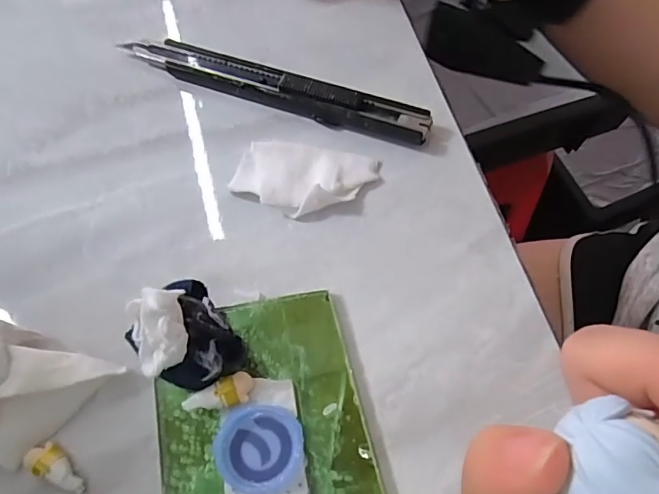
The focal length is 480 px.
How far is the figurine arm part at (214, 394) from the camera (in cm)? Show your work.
Edges: (184, 410), (254, 380)
True size across the view ≈ 2.5 cm
Apparent size = √((254 - 184)² + (410 - 380)²) = 76 px
Distance from the camera = focal length · true size / apparent size = 480 · 2.5 / 76 = 15.8 cm
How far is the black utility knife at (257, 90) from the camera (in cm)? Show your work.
Edges: (119, 46), (428, 130)
True size across the view ≈ 13.8 cm
Apparent size = √((428 - 119)² + (130 - 46)²) = 320 px
Distance from the camera = focal length · true size / apparent size = 480 · 13.8 / 320 = 20.7 cm
